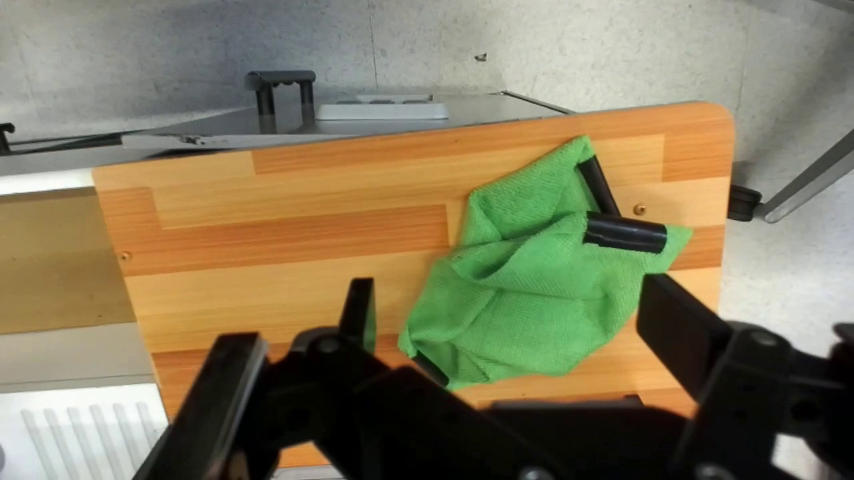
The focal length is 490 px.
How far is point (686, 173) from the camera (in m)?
0.32
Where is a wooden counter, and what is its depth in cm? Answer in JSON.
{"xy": [280, 294], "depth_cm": 34.4}
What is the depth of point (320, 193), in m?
0.32
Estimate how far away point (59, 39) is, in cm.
82.7
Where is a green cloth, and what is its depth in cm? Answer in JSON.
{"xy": [534, 301], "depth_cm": 31.6}
